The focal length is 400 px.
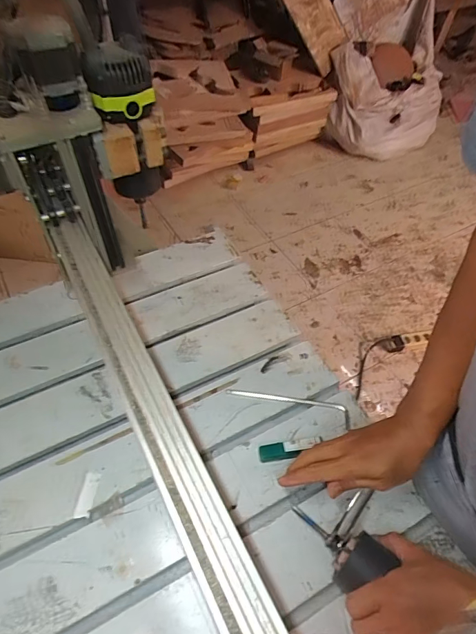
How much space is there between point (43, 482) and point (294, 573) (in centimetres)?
33.1

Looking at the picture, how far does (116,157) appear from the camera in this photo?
0.470 meters

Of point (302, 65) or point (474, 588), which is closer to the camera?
point (474, 588)

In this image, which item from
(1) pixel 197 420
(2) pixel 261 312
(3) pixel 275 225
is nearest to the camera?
(1) pixel 197 420

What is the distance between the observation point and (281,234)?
6.533ft

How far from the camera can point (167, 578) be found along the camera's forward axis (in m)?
0.471

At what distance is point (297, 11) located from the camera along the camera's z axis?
2041 millimetres

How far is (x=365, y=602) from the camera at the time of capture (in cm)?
39.3

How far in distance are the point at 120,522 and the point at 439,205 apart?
219.4 centimetres

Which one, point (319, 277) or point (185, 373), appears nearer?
point (185, 373)

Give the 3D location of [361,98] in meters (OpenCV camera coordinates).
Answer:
(0.658, -1.165, 2.199)

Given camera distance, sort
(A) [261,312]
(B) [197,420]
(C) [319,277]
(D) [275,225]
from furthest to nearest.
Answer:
1. (D) [275,225]
2. (C) [319,277]
3. (A) [261,312]
4. (B) [197,420]

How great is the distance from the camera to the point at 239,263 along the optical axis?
2.551 ft

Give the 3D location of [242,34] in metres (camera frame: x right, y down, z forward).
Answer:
(0.023, -1.462, 2.130)

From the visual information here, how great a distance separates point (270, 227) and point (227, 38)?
0.980 metres

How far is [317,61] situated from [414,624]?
2451 millimetres

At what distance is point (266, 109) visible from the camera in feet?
6.888

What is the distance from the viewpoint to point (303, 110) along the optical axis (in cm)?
222.0

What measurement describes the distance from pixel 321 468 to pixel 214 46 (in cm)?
220.5

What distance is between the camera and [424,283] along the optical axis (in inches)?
72.13

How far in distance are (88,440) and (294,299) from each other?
4.272ft

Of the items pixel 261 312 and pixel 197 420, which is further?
pixel 261 312

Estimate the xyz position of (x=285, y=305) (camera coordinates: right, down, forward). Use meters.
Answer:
(0.201, -0.047, 1.721)
